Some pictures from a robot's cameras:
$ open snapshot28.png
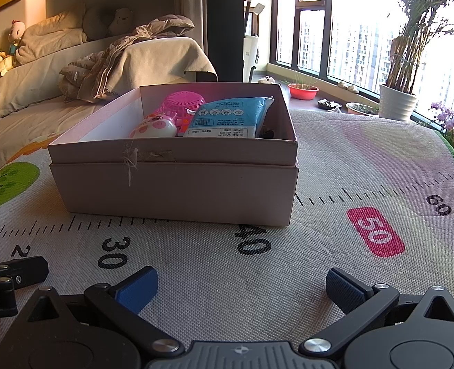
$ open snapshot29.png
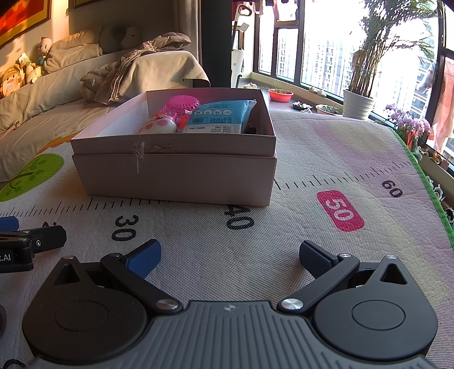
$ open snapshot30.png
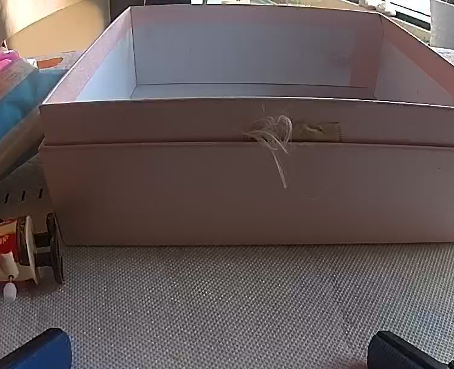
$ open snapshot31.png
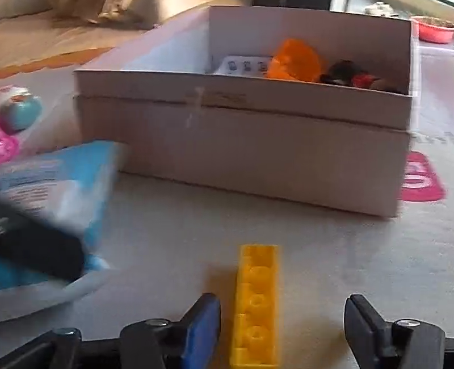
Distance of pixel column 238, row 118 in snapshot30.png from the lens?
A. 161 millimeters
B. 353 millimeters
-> A.
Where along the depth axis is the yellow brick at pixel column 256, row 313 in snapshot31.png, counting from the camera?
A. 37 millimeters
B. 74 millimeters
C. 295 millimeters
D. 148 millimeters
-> D.
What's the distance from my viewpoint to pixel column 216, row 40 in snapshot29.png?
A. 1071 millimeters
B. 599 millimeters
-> A.
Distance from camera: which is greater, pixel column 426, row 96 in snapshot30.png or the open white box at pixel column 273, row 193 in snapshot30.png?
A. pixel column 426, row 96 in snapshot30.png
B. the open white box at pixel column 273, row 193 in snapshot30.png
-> A.
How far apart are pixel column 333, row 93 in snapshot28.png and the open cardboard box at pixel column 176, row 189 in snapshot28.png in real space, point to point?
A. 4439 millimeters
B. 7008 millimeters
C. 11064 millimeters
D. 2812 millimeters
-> D.
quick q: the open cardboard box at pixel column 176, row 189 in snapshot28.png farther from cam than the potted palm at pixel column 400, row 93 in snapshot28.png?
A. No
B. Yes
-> A.
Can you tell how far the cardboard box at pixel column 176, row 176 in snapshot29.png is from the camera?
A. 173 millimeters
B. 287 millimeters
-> A.
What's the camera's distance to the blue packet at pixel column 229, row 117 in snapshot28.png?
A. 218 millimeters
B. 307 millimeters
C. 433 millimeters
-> A.
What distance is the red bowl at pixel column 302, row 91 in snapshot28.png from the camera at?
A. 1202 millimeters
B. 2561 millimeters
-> B.
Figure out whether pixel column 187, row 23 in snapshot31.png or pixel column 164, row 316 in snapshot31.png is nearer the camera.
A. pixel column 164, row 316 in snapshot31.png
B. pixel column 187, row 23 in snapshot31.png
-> A.
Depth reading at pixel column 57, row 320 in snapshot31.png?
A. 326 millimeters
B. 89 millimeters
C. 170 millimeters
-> C.
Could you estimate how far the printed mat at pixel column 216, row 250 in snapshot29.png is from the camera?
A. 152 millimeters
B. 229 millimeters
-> A.
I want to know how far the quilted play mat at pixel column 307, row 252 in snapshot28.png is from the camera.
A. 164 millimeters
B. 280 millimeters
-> A.
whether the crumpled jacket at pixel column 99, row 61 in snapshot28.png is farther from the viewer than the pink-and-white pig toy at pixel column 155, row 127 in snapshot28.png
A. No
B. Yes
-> B.
